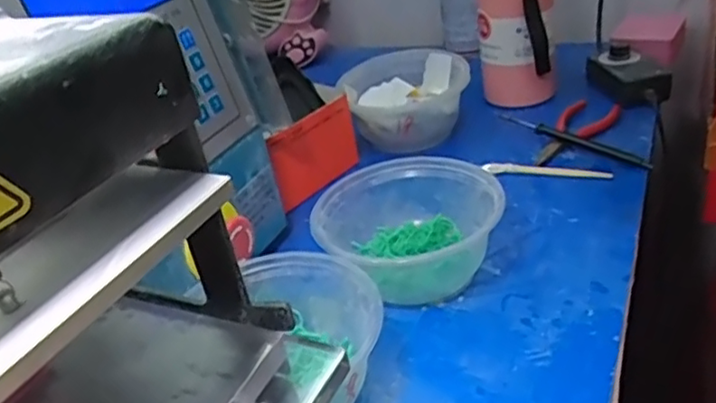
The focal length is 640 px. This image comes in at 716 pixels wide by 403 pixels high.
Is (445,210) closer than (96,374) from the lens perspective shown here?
No

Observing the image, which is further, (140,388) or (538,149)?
(538,149)

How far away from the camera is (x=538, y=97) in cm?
69.1

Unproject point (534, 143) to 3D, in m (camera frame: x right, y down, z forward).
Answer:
(0.170, -0.056, 0.611)

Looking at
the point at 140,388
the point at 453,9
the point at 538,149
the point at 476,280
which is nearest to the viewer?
the point at 140,388

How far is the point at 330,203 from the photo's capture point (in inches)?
19.03

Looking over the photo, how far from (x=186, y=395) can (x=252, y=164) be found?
30.2 centimetres

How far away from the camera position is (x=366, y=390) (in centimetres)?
39.3

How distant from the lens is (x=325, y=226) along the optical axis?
46.4 centimetres

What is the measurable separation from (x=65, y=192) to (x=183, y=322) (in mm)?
101

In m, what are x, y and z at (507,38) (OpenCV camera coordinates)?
(0.152, -0.165, 0.645)

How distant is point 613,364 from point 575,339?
0.028 m

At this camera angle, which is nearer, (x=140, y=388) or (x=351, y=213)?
(x=140, y=388)

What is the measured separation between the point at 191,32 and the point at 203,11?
18 mm

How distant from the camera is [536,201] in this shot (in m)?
0.538

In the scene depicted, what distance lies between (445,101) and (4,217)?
1.750 ft

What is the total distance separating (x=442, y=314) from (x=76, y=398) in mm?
273

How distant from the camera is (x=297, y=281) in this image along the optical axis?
0.430m

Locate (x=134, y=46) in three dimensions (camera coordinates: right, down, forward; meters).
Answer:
(-0.057, -0.040, 0.163)

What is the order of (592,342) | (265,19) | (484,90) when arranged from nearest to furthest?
(592,342) → (484,90) → (265,19)

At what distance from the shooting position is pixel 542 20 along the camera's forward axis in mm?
636

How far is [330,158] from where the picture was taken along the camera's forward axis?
23.90 inches

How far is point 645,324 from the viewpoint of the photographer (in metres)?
0.980
